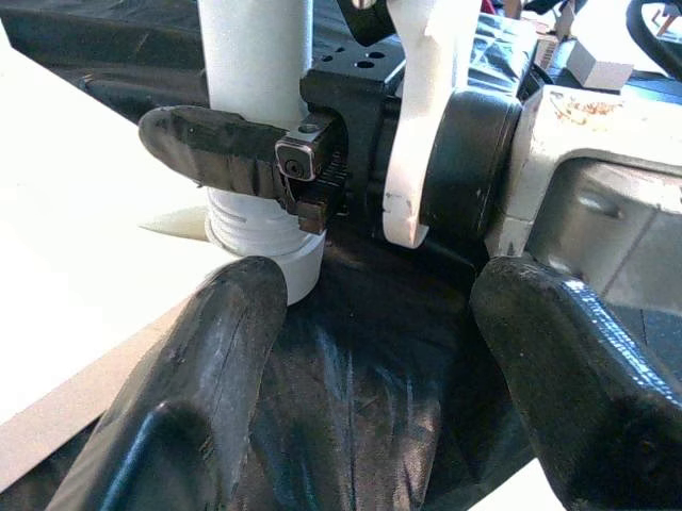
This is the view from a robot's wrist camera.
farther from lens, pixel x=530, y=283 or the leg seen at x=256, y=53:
The leg seen at x=256, y=53
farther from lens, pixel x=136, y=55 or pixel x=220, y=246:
Pixel x=136, y=55
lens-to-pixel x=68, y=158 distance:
189 millimetres
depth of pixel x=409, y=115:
106 millimetres
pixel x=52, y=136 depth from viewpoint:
199 millimetres
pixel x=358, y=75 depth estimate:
112 millimetres
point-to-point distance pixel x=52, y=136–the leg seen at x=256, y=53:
140 millimetres
